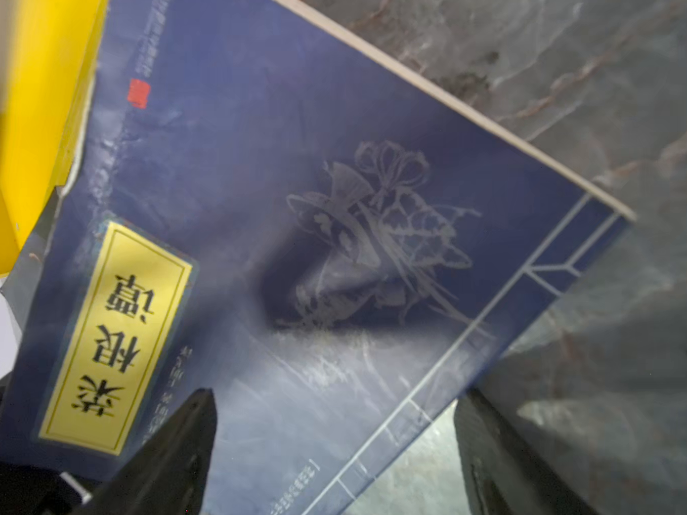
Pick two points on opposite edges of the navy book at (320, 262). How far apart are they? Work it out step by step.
Actual size ≈ 12.2 cm
Edge pixels: (65, 191), (531, 322)
Size in pixels = √((531 - 65)² + (322 - 191)²) = 484 px
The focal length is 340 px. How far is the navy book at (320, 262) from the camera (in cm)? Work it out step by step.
Depth = focal length × actual size / size in pixels = 340 × 12.2 / 484 = 8.6 cm
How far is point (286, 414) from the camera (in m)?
0.105
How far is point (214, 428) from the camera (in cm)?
9.5
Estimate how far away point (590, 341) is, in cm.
7.4
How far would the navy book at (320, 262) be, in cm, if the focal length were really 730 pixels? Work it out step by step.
Depth = focal length × actual size / size in pixels = 730 × 12.2 / 484 = 18.4 cm
